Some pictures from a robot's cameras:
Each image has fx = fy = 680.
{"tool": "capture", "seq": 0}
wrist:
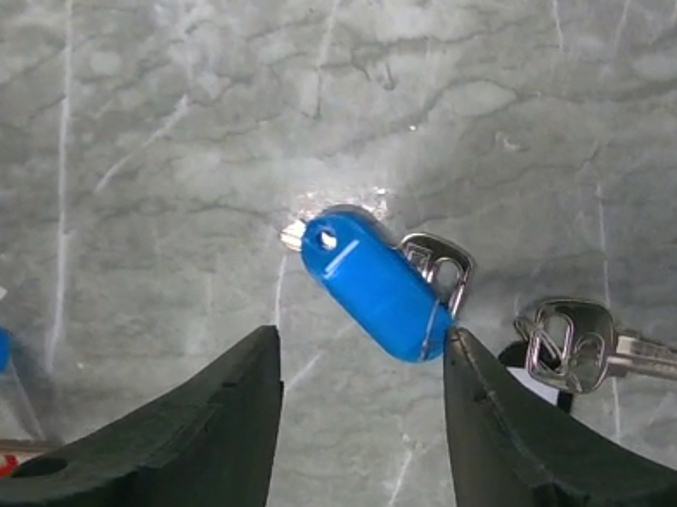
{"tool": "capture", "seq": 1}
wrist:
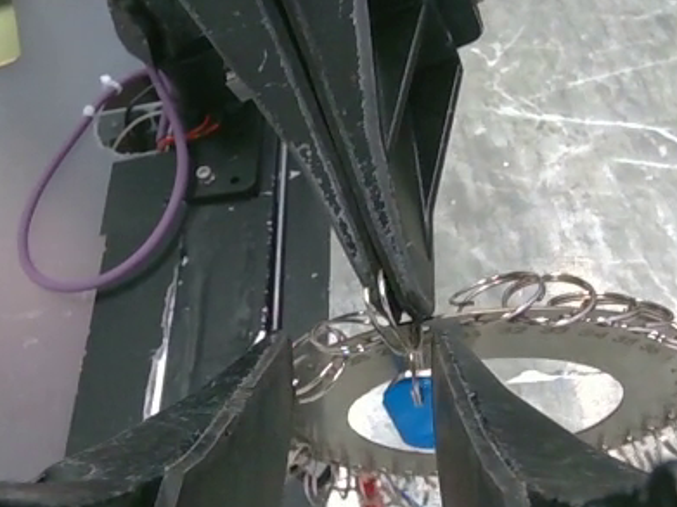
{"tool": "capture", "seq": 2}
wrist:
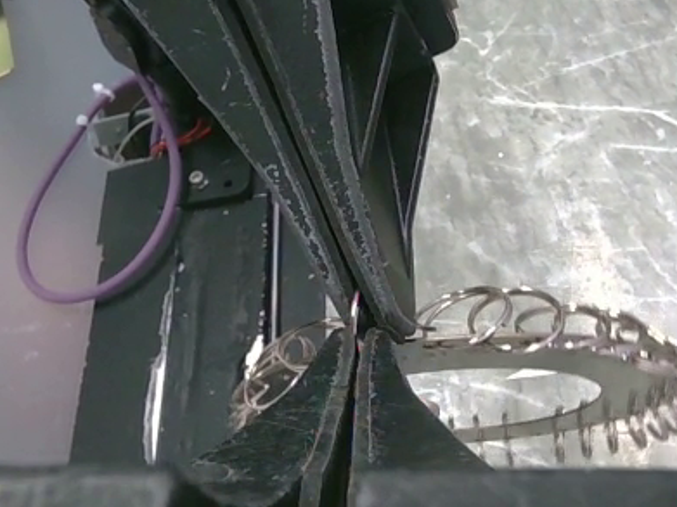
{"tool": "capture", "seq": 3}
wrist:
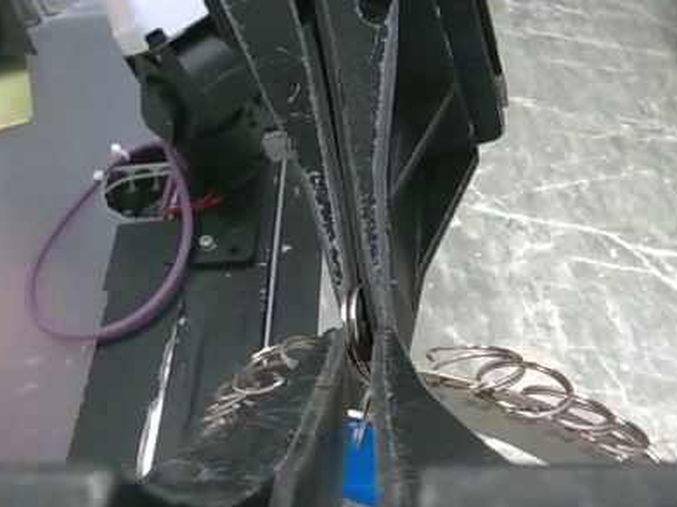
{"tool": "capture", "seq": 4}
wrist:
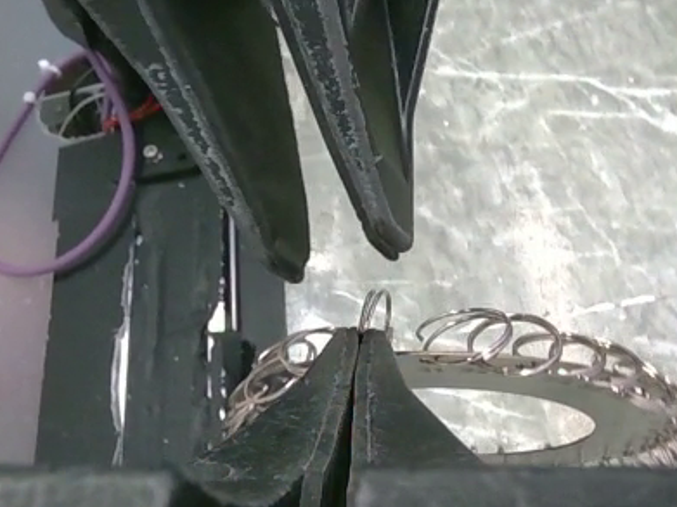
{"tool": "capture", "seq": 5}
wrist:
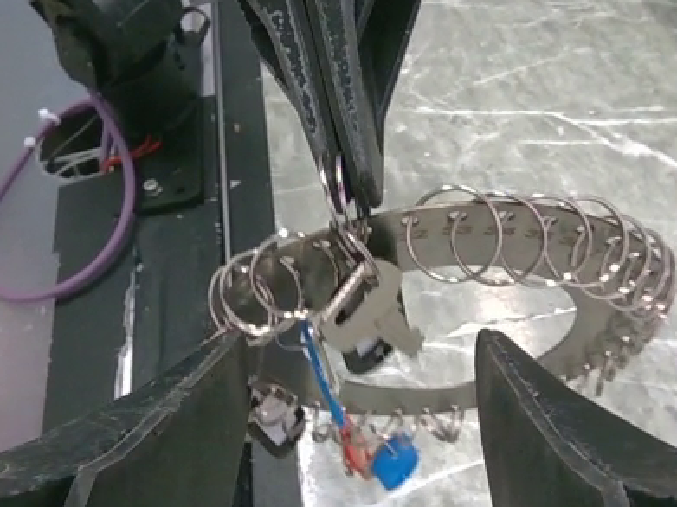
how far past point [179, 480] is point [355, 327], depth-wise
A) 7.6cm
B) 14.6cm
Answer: A
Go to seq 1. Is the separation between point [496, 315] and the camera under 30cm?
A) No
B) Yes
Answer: B
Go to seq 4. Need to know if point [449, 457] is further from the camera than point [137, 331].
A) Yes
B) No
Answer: B
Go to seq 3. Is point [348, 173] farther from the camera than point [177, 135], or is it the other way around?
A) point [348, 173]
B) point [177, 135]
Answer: B
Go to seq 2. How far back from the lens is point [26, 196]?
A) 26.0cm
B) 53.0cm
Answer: B
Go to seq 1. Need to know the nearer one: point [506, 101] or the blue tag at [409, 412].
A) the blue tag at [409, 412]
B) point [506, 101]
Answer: A
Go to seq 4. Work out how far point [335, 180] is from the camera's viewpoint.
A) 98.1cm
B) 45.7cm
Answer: B
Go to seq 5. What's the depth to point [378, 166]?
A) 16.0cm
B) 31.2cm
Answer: A
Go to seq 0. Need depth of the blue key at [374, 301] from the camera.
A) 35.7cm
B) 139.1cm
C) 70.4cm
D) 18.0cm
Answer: D
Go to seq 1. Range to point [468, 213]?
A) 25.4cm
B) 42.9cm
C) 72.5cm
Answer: B
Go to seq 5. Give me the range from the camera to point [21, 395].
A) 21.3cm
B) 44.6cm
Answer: B
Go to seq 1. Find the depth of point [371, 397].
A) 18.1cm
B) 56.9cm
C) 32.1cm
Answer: A
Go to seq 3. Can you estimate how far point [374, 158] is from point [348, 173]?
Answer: 0.7cm
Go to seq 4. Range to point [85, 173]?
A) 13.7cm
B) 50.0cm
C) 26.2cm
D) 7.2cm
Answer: B
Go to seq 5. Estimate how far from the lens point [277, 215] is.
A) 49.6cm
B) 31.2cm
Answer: A
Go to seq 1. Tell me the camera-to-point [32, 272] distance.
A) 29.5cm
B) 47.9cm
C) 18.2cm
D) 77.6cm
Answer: B
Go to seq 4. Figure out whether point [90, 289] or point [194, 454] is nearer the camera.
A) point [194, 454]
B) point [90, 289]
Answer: A
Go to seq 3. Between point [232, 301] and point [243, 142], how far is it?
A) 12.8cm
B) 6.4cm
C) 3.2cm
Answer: A
